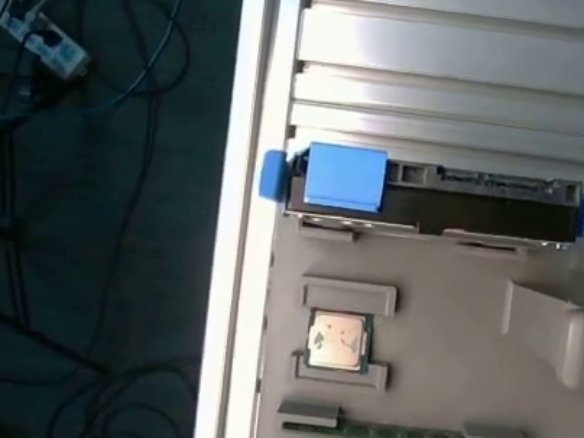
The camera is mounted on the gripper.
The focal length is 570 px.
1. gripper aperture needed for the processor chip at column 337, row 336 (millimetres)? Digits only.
37
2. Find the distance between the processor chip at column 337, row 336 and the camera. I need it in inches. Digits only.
13.4
